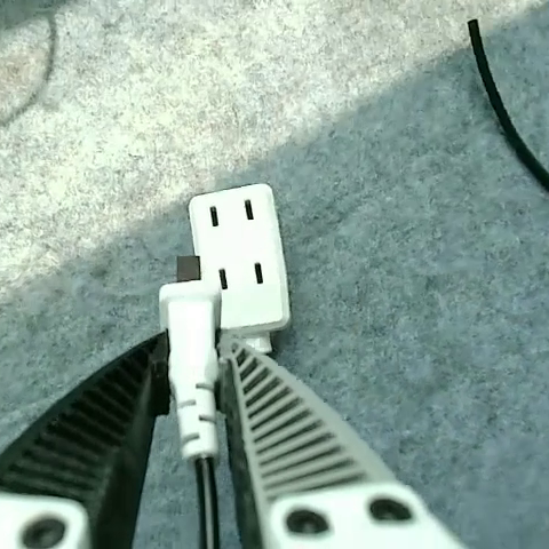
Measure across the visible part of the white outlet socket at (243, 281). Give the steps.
True span ≈ 5.0 cm
Edges: (227, 190), (253, 334)
Span in pixels = √((253 - 227)² + (334 - 190)²) = 146 px
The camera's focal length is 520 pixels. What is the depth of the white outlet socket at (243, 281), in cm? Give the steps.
Depth = focal length × true span / span in pixels = 520 × 5.0 / 146 = 17.8 cm
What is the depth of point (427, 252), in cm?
20.5
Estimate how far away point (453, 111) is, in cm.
22.0
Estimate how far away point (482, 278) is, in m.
0.20
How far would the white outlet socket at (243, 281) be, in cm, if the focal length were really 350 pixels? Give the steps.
Depth = focal length × true span / span in pixels = 350 × 5.0 / 146 = 12.0 cm
